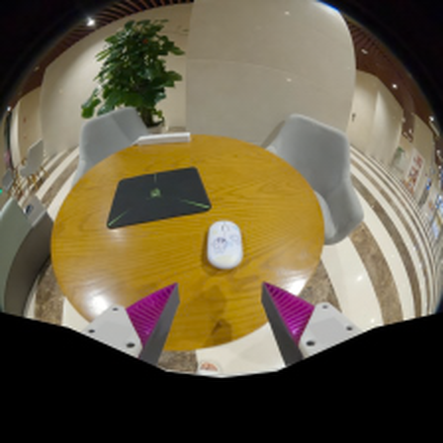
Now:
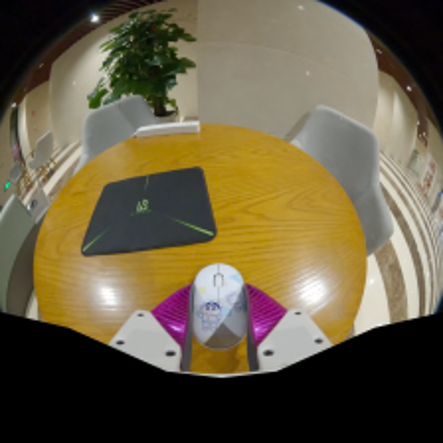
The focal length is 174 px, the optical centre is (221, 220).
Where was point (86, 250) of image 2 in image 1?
[111, 224]
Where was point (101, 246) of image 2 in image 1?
[126, 220]
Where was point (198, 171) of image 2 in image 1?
[194, 169]
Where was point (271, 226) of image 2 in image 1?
[248, 202]
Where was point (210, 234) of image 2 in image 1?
[207, 207]
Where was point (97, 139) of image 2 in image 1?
[94, 147]
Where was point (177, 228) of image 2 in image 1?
[183, 205]
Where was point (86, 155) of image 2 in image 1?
[83, 161]
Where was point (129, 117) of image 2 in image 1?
[123, 127]
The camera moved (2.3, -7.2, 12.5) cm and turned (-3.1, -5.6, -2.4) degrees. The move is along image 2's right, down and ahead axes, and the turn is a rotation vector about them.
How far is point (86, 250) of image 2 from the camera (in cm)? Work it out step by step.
Same point in image 1: (111, 224)
Lens distortion: too large to triangulate
Depth by eye: about 22.9 cm
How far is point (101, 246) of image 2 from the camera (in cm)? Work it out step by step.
Same point in image 1: (126, 220)
Lens distortion: too large to triangulate
Depth by eye: about 23.8 cm
